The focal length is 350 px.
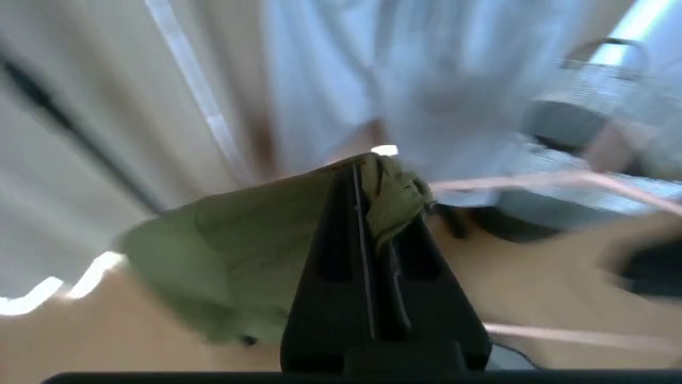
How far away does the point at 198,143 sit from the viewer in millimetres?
863

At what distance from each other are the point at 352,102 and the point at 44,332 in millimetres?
1224

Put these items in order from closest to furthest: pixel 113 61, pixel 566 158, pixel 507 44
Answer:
pixel 507 44, pixel 113 61, pixel 566 158

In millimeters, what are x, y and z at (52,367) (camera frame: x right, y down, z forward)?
(-882, 540, 1080)

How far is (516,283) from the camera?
1.08m

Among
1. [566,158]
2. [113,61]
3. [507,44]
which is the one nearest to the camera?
[507,44]

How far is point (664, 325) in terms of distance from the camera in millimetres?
1022

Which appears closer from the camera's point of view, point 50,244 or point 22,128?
point 22,128

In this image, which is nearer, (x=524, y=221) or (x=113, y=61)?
(x=113, y=61)

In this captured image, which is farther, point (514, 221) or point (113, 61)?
point (514, 221)

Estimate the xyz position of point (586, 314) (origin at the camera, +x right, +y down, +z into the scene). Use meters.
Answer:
(0.736, 0.360, 1.036)

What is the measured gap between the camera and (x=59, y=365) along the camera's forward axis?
3.553 feet

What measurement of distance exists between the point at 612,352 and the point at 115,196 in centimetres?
145.0

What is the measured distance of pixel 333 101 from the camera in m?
0.79

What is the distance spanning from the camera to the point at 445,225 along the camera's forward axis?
3.802 feet

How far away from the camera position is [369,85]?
727 mm

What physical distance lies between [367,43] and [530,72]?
274 millimetres

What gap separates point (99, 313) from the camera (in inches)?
45.37

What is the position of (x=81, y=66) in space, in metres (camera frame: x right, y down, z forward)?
(-0.465, -0.228, 0.631)

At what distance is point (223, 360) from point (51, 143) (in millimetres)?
733

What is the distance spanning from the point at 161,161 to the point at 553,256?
3.931 ft

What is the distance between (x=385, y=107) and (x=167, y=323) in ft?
3.15

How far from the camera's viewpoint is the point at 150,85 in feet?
2.31
